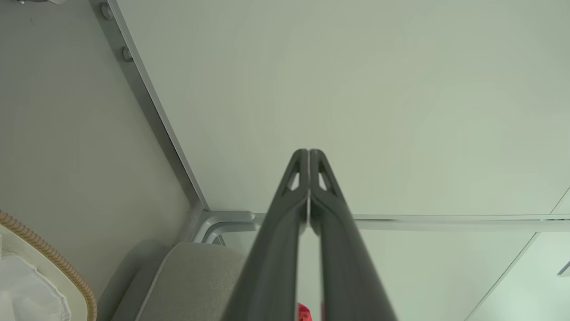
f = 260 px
Relative to the camera, pixel [142, 3] sits at a depth of 0.515 m.
Of pixel [142, 109] and pixel [524, 277], nearest the camera position is pixel [142, 109].
From the lens, pixel [60, 38] is about 0.492 m away.
